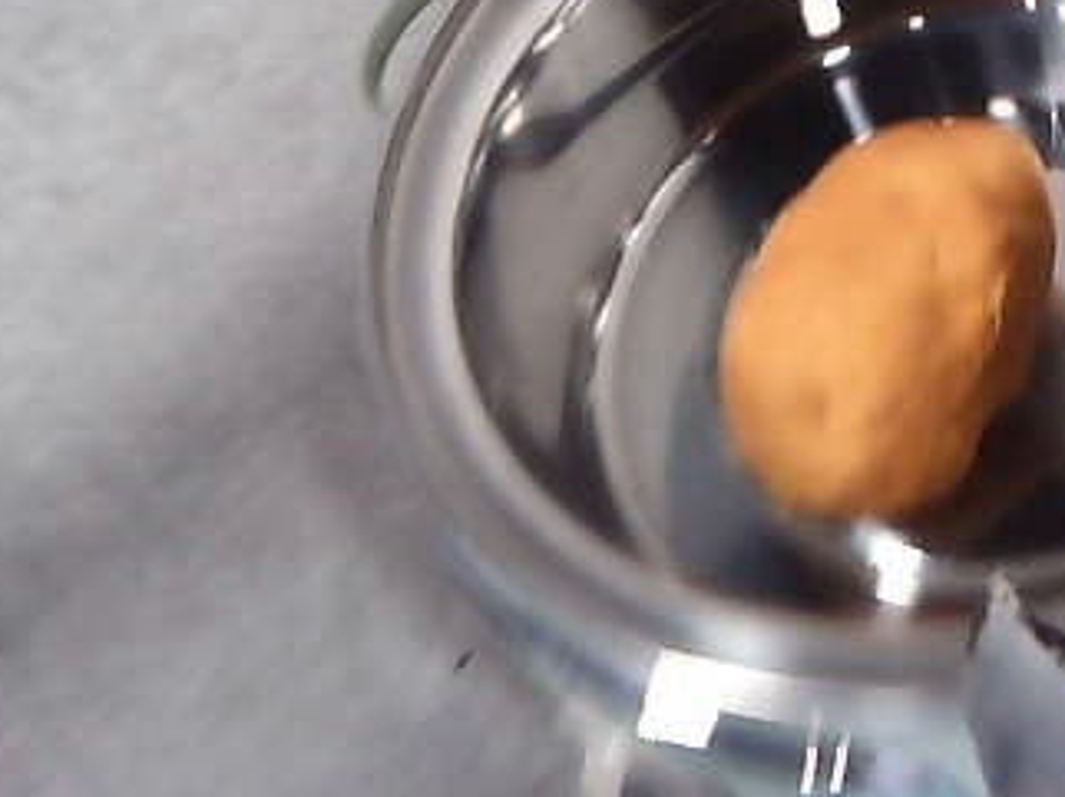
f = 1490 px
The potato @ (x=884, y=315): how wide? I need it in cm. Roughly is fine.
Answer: 6 cm
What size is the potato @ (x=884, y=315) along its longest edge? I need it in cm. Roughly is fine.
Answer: 9 cm
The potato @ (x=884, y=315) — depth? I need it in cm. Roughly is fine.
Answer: 31 cm
